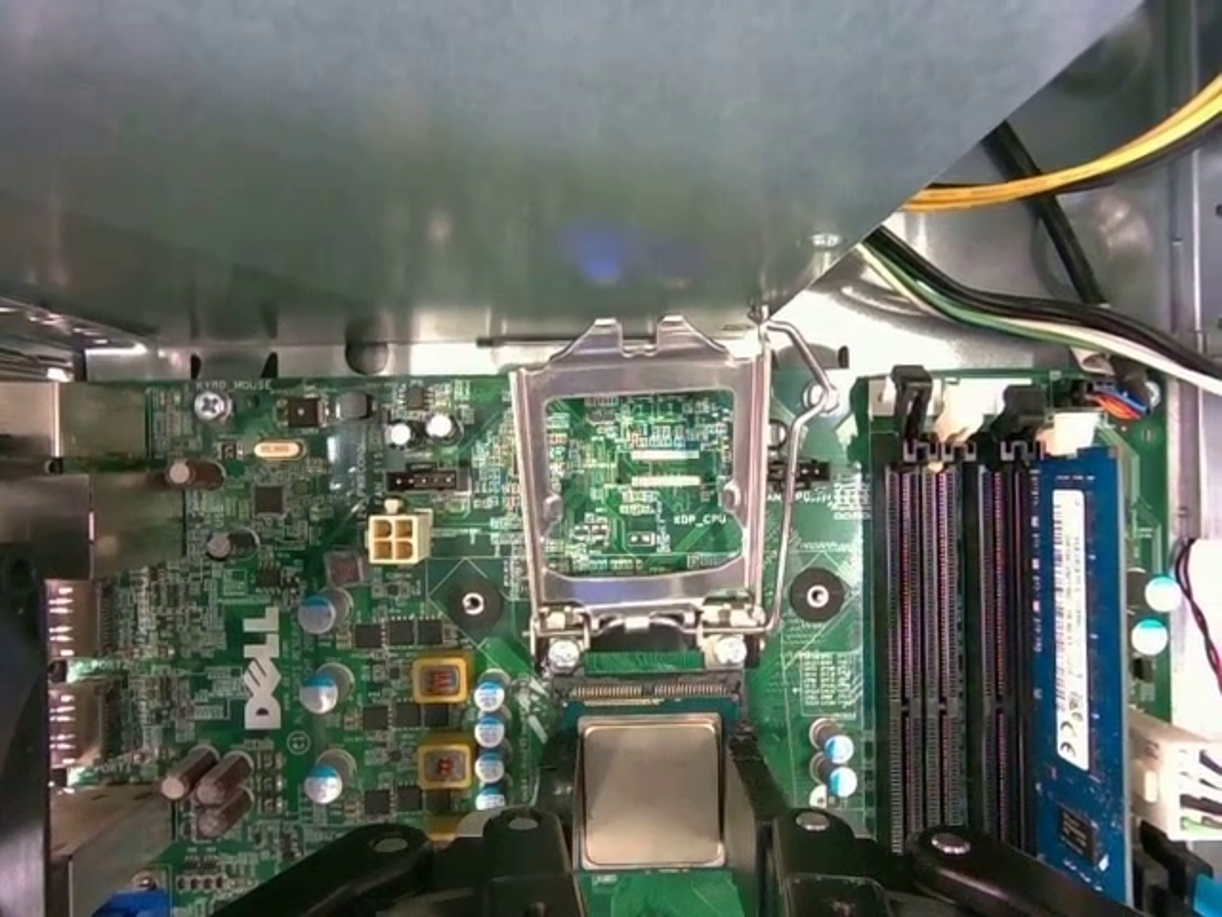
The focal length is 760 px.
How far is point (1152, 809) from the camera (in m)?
0.149
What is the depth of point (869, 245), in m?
0.154
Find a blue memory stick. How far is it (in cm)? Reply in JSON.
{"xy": [1074, 650], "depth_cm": 14.6}
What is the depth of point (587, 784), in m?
0.154
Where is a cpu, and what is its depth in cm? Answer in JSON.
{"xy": [653, 789], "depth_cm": 15.6}
